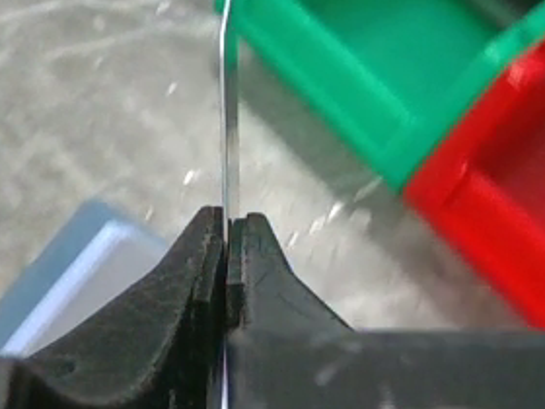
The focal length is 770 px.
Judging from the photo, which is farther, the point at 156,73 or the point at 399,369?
the point at 156,73

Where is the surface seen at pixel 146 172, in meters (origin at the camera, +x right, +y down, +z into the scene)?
(-0.055, -0.014, 0.333)

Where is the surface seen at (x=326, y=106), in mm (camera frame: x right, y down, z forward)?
(22, -41, 315)

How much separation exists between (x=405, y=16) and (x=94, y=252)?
19.0 centimetres

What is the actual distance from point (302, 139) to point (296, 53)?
1.67 inches

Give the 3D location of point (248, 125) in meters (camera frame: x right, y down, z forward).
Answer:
(-0.011, -0.036, 0.346)

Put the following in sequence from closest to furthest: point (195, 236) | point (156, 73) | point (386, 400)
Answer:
point (386, 400) < point (195, 236) < point (156, 73)

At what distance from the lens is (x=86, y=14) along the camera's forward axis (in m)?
0.369

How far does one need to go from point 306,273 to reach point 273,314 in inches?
8.82

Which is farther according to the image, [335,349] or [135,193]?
[135,193]

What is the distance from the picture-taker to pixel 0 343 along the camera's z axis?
0.291 metres

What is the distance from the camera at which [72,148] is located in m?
0.336

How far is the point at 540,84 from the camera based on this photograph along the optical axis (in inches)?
11.15

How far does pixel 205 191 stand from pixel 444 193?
0.102 meters

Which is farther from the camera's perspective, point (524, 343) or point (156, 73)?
point (156, 73)

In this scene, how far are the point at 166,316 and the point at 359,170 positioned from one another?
0.829 feet

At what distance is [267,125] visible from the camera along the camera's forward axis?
347 mm

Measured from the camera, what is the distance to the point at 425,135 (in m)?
0.291

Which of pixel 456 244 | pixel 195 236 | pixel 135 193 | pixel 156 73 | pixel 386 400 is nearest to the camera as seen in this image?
pixel 386 400

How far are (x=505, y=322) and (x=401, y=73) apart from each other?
0.405 feet

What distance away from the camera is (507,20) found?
36.1 cm

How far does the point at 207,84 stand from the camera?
354 millimetres

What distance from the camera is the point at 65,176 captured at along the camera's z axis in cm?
33.0
